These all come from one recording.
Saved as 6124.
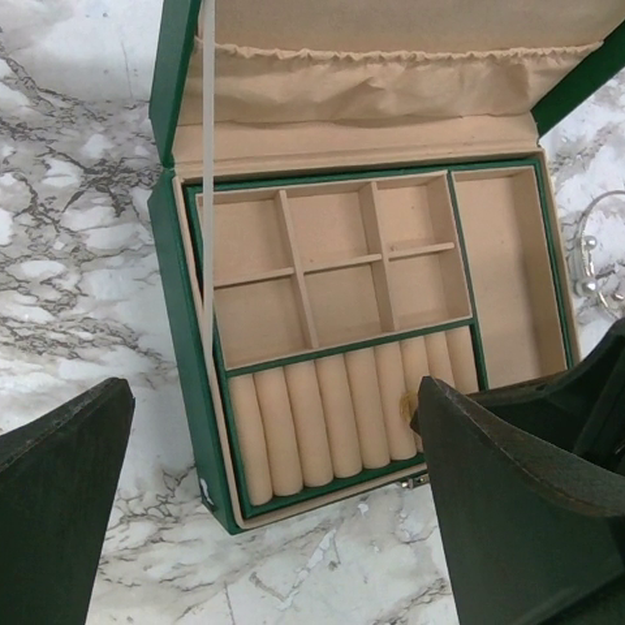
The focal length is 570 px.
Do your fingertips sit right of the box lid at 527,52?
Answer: nope
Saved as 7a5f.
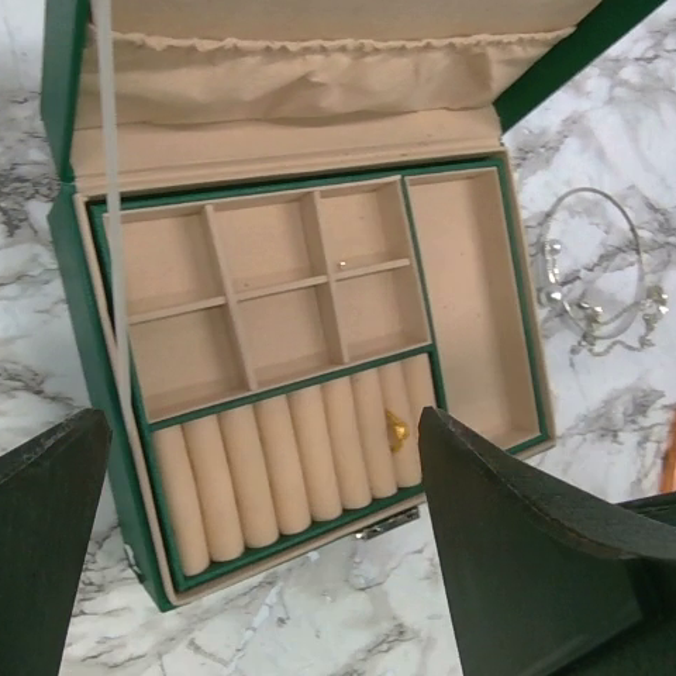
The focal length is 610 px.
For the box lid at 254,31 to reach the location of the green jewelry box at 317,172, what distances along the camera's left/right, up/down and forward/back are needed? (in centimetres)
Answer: 2.4 to the right, 2.9 down and 6.7 forward
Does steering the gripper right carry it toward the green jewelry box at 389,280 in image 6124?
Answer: yep
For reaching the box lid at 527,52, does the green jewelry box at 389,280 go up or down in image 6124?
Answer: up
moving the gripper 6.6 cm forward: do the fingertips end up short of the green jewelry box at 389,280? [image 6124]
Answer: yep
